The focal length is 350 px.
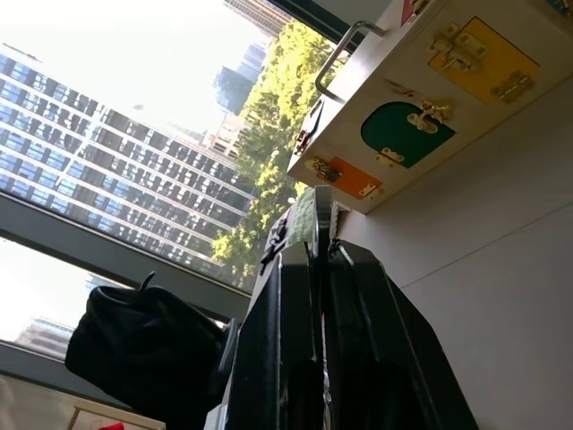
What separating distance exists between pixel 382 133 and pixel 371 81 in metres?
0.060

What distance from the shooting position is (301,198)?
0.628 meters

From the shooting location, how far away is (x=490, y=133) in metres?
0.330

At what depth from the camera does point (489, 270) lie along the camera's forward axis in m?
0.272

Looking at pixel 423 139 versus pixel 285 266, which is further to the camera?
pixel 423 139

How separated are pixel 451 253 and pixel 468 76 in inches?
5.89

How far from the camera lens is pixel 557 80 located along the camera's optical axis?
0.892 ft

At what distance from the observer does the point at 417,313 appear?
0.068 m

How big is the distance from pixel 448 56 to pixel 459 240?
15.4cm

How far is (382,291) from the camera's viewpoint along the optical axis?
0.070 meters

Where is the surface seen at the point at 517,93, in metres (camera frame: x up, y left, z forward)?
(0.104, -0.193, 0.287)

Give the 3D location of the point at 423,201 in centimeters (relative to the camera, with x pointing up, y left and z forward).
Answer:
(2.1, -15.5, 38.7)

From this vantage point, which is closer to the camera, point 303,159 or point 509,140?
point 509,140

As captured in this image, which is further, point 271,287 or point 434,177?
point 434,177

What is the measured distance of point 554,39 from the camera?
9.75 inches

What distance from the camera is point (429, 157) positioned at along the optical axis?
0.369 meters

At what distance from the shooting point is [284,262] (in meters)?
0.079

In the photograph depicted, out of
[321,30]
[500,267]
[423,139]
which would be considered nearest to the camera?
[500,267]

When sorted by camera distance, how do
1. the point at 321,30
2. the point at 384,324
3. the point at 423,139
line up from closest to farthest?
1. the point at 384,324
2. the point at 423,139
3. the point at 321,30

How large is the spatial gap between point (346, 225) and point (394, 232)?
12.1cm

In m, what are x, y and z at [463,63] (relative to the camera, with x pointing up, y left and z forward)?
(0.123, -0.143, 0.275)

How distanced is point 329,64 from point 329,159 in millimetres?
100

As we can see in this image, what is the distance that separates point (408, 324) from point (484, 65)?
0.284 m
